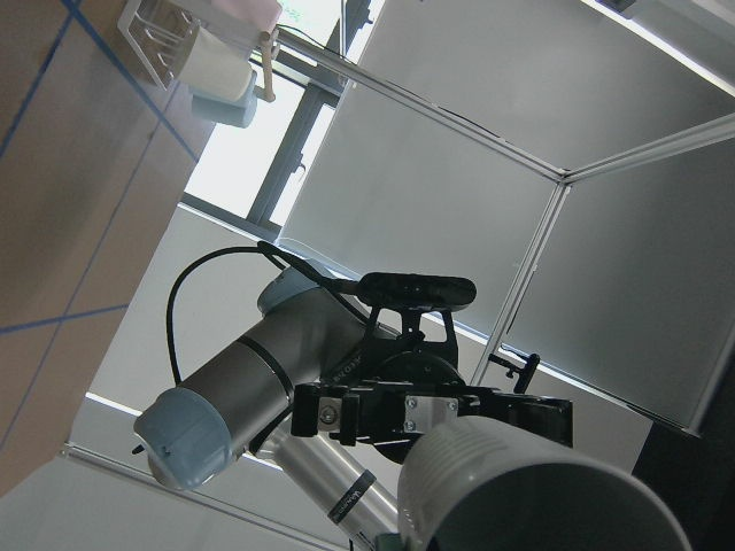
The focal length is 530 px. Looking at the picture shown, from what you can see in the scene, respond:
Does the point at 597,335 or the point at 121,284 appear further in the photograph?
the point at 597,335

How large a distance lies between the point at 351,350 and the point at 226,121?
1.674ft

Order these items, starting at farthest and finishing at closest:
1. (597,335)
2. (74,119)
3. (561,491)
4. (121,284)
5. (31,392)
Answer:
(597,335)
(121,284)
(31,392)
(74,119)
(561,491)

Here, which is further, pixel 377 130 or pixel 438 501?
pixel 377 130

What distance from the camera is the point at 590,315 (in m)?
2.761

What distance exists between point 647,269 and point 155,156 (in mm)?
2575

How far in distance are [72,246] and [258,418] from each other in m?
0.558

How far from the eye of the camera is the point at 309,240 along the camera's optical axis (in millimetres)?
2579

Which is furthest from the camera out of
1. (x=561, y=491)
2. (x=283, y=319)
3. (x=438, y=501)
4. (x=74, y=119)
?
(x=74, y=119)

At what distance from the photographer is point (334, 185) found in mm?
2584

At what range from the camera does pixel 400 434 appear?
28.7cm

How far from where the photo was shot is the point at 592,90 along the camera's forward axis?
2772 mm

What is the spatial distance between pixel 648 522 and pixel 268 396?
321 millimetres

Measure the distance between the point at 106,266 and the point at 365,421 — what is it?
915 mm

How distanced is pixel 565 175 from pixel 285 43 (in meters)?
0.816

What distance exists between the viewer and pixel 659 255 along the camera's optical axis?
2794 mm

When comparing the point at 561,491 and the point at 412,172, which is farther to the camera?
the point at 412,172

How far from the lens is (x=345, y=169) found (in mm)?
2586

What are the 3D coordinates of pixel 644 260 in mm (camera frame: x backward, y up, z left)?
(-2785, 97, -1444)

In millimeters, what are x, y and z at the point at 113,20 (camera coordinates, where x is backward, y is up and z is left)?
(-647, 315, 310)

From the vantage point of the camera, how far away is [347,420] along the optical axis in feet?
0.862

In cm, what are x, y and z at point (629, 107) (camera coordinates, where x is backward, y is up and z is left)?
(-279.9, 90.0, -137.4)

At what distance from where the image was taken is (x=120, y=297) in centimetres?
120.9
